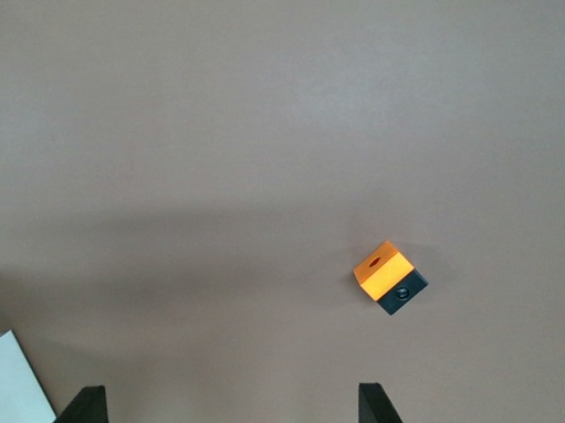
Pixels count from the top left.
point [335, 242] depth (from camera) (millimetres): 669
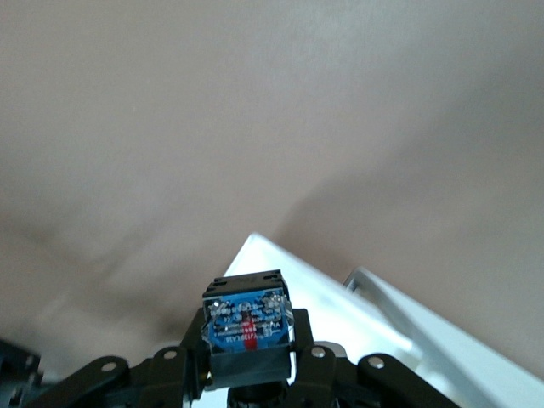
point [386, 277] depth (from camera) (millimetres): 344
